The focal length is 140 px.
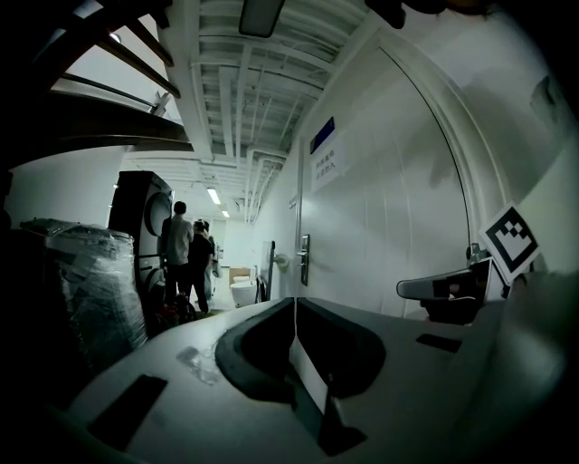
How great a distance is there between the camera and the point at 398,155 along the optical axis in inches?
13.11

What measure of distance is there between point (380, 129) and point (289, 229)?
1064 mm

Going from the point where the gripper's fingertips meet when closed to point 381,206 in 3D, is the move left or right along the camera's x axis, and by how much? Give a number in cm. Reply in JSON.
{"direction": "right", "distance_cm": 28.6}

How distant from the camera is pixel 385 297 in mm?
346

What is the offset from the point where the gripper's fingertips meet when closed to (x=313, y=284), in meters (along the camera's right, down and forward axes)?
(0.118, 0.252, 0.650)

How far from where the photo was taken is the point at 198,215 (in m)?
4.129

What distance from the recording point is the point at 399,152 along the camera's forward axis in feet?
1.078

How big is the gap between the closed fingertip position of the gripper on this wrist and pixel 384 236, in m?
0.395

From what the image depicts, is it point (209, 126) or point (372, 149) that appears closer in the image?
point (372, 149)

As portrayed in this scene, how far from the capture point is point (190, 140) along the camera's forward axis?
135.7cm

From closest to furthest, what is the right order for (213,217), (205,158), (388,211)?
(388,211)
(205,158)
(213,217)

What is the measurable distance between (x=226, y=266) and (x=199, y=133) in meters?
4.090

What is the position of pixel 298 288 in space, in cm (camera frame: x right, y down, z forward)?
(4.6, 41.4, 94.9)

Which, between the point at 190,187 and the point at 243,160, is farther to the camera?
the point at 190,187

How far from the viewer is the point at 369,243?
1.433 feet

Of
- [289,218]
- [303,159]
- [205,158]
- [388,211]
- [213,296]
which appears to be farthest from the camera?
[213,296]

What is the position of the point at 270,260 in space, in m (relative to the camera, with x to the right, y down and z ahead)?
(-0.175, 0.247, 1.138)

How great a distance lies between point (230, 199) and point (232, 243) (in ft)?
5.225

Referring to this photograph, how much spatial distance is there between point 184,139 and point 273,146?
1.210 m

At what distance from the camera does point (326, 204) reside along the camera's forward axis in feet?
2.331

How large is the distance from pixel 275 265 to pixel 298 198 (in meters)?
0.995

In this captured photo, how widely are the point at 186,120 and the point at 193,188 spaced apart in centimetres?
228.7

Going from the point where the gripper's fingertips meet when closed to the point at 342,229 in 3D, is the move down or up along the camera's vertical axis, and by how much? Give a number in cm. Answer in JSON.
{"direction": "up", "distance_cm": 6.1}

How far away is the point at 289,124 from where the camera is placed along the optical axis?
1473 mm

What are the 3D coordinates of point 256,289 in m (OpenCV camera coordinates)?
(-0.704, 1.165, 2.581)

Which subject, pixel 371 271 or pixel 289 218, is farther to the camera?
pixel 289 218

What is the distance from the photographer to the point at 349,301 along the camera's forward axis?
48.5 cm
